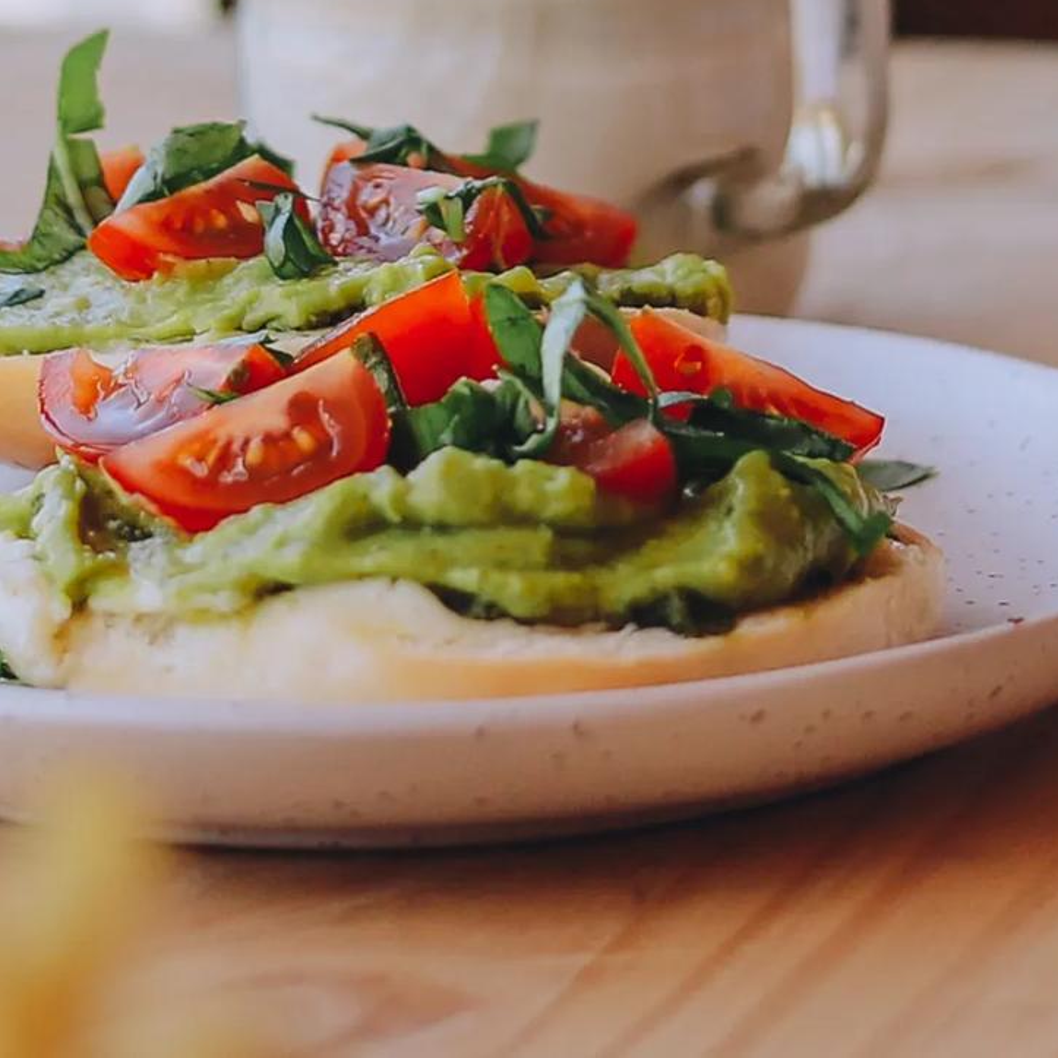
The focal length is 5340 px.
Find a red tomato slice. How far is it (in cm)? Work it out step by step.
Location: (261, 447)
Edges: (129, 490), (387, 403)
Span in pixels = √((387 - 129)² + (490 - 403)²) = 272 px
Real span ≈ 2.9 cm
Depth = focal length · real span / span in pixels = 5340 · 2.9 / 272 = 56.9 cm
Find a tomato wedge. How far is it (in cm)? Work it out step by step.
Location: (739, 378)
Edges: (634, 338), (883, 433)
Span in pixels = √((883 - 634)² + (433 - 338)²) = 267 px
Real span ≈ 3.0 cm
Depth = focal length · real span / span in pixels = 5340 · 3.0 / 267 = 60.0 cm
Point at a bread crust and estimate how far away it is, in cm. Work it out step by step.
Location: (432, 637)
Edges: (5, 650), (932, 631)
Span in pixels = √((932 - 5)² + (650 - 631)²) = 927 px
Real span ≈ 9.8 cm
Depth = focal length · real span / span in pixels = 5340 · 9.8 / 927 = 56.5 cm
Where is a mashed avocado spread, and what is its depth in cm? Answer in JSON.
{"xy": [452, 540], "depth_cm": 56.4}
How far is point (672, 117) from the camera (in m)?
0.800
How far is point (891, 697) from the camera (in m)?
0.550
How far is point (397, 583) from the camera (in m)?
0.563
